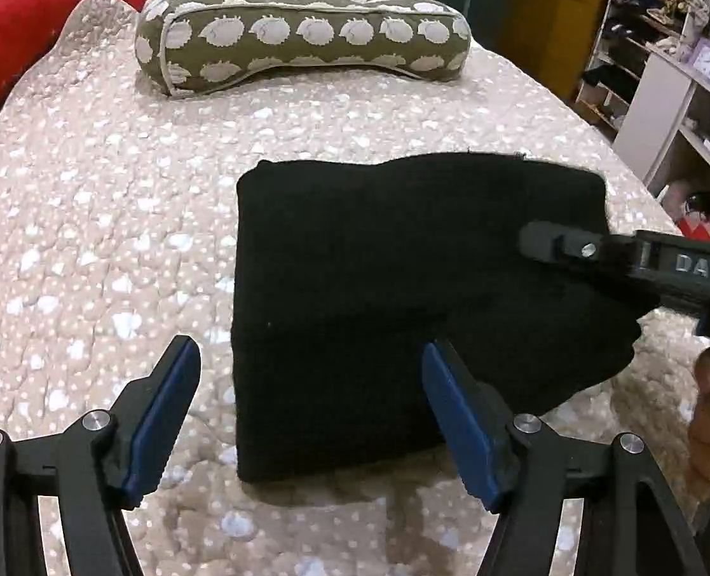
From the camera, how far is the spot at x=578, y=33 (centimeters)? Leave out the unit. 187.6
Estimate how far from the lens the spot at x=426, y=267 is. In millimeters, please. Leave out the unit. 172
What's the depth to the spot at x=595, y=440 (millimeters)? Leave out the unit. 182
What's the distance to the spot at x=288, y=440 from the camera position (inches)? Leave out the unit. 5.4
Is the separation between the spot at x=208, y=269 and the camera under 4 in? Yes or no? no
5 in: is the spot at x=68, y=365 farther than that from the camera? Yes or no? yes
